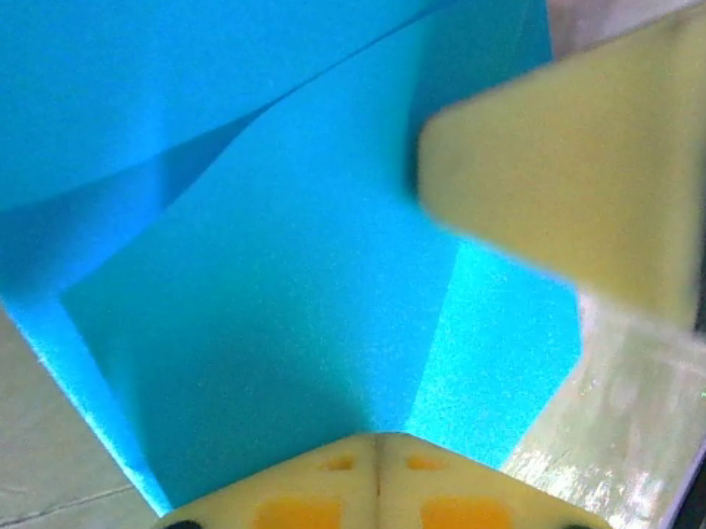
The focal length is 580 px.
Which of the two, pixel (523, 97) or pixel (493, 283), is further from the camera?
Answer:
Pixel (493, 283)
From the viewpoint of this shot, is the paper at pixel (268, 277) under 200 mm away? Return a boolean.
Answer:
True
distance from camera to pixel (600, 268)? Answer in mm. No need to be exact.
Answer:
68 mm
